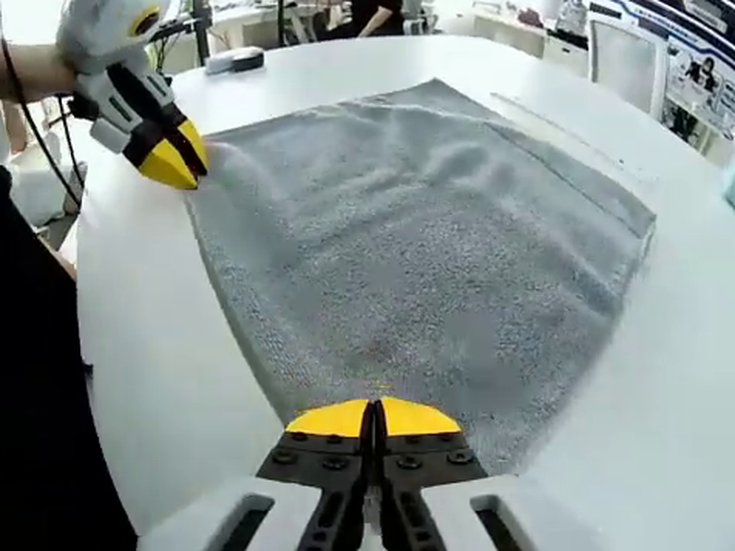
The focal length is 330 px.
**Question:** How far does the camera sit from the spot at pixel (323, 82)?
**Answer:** About 40.5 centimeters.

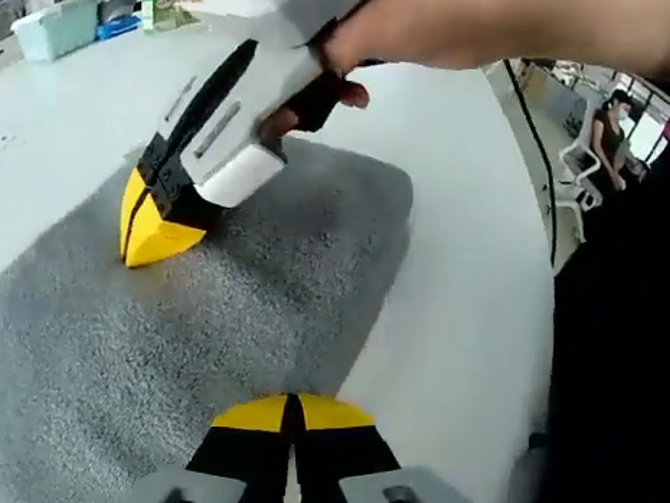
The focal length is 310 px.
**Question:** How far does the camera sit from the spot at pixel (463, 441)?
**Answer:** About 12.5 centimeters.

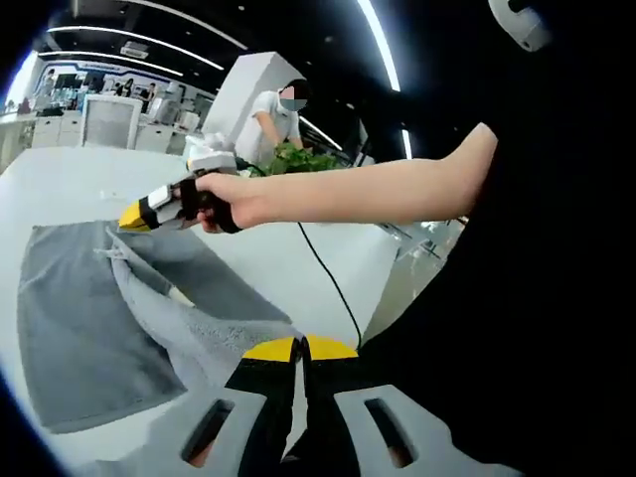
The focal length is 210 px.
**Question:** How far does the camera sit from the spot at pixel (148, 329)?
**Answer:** About 15.9 centimeters.

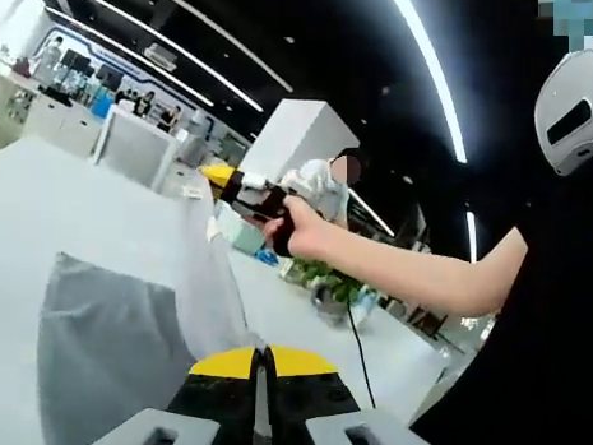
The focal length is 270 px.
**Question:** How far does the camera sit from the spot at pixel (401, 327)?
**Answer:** About 162.1 centimeters.

